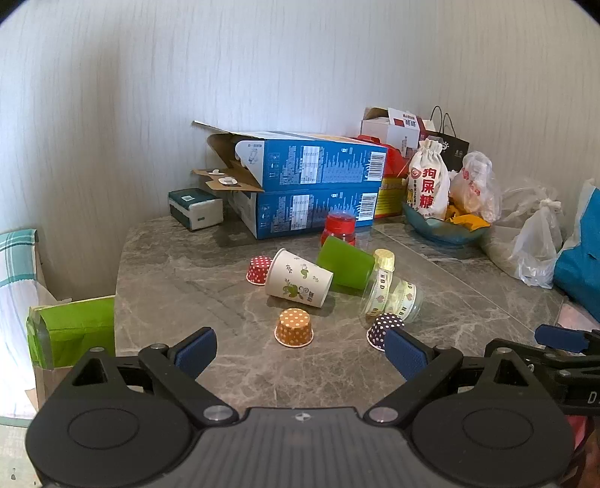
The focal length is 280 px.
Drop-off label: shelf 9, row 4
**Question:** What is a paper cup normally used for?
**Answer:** Holding drinks

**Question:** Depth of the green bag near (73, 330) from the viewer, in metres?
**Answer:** About 0.319 meters.

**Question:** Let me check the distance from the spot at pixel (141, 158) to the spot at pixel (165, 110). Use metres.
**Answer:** About 0.134 meters.

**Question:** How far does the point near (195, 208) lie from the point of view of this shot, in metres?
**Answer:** About 0.578 meters.

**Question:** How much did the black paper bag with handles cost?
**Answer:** Can't tell from the photo

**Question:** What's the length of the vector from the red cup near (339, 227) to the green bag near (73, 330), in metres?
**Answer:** About 0.502 meters.

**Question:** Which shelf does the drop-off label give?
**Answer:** The drop-off label gives shelf 9.

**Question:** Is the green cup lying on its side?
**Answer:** Yes, it is

